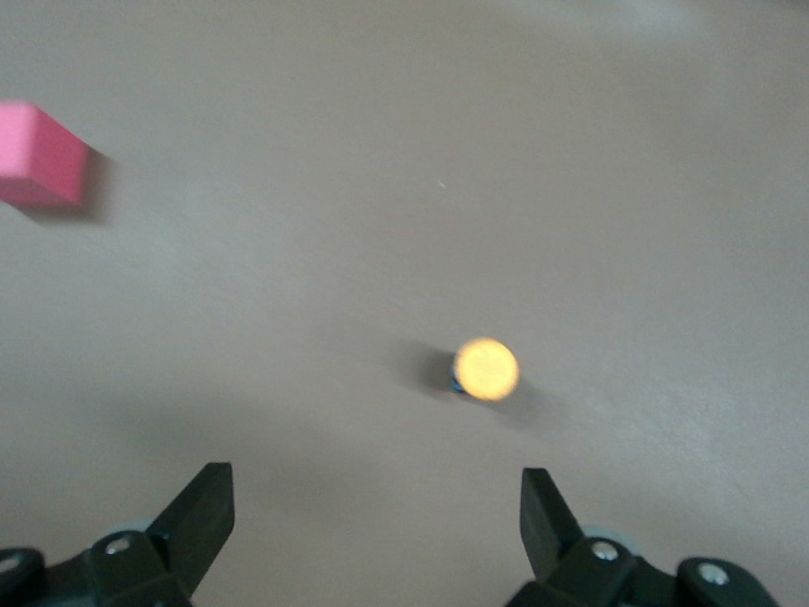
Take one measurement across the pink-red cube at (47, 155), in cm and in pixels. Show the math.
Real size ≈ 7.6 cm
Opposite edges: (47, 114), (47, 208)
Size in pixels = 208 − 114 = 94 px
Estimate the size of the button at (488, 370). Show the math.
Real size ≈ 4.3 cm
Opposite edges: (454, 359), (519, 380)
Size in pixels = √((519 − 454)² + (380 − 359)²) = 68 px
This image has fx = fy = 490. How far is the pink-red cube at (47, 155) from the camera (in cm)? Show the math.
Distance = focal length × real size / size in pixels = 490 × 7.6 / 94 = 39.6 cm
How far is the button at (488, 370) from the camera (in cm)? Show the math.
Distance = focal length × real size / size in pixels = 490 × 4.3 / 68 = 31.0 cm
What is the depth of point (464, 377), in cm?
30.4
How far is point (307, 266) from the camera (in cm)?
40.2
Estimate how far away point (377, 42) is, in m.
0.44
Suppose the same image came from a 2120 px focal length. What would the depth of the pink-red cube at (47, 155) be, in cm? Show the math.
Distance = focal length × real size / size in pixels = 2120 × 7.6 / 94 = 171.4 cm
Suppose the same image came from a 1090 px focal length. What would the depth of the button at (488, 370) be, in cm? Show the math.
Distance = focal length × real size / size in pixels = 1090 × 4.3 / 68 = 68.9 cm
